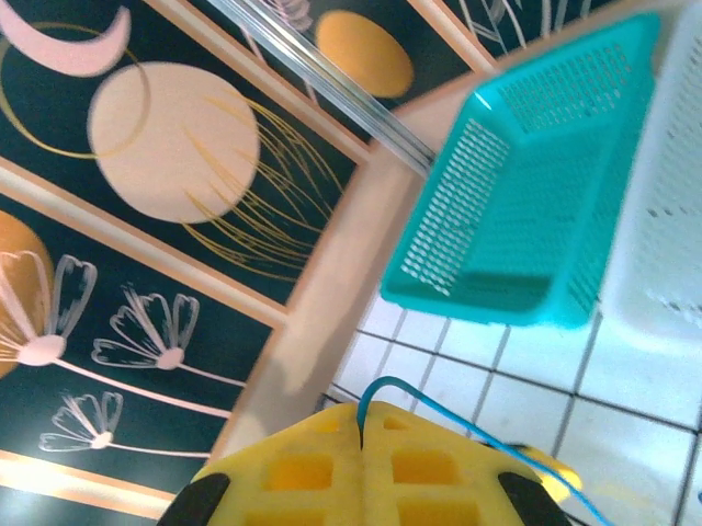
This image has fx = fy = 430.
Question: Depth check: is the point at (217,81) in front of the point at (438,414) from the camera's point of view? Reply YES or NO.
Answer: NO

Question: Does the point at (235,90) appear deeper in the image than the point at (71,309)? Reply YES or NO.
Answer: YES

Question: Quick one: the point at (173,207) or the point at (623,391), which is farther out from the camera?
Answer: point at (173,207)

Question: Please tell me the depth of the point at (235,71) as seen from the camera. Measure in meters. Just the number.
Answer: 0.721

Question: What's the distance between the point at (173,207) and the point at (217,81)? Measure in meters. Just the number.
Answer: 0.221

